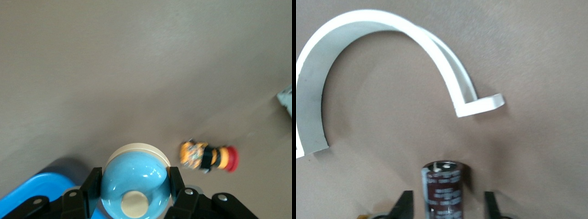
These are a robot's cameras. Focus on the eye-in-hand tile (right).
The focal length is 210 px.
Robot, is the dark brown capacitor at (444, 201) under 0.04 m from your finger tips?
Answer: yes
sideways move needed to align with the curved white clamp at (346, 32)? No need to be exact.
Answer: left by 8 cm
